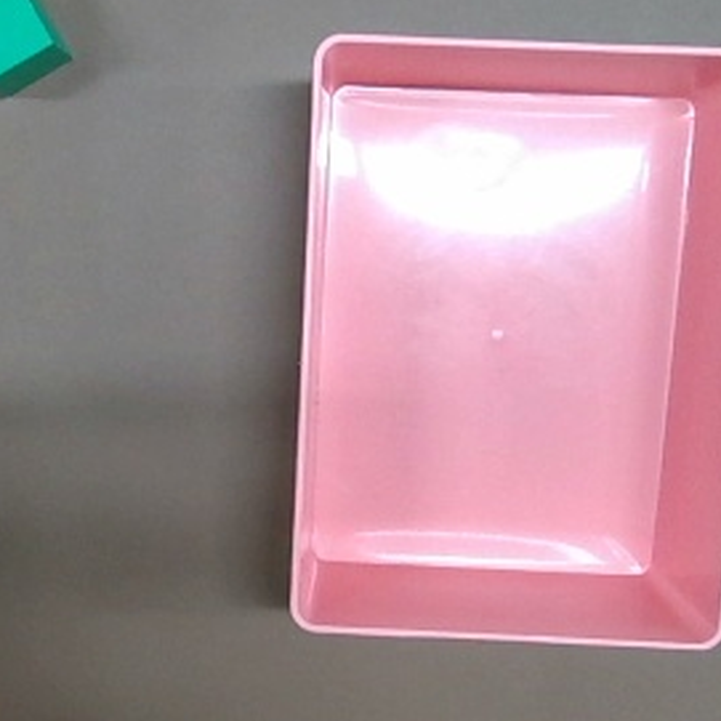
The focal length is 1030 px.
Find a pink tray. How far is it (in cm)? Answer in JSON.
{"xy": [544, 216], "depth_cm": 63.1}
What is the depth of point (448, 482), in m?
0.663
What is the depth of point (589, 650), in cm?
67.5
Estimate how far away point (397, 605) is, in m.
0.610
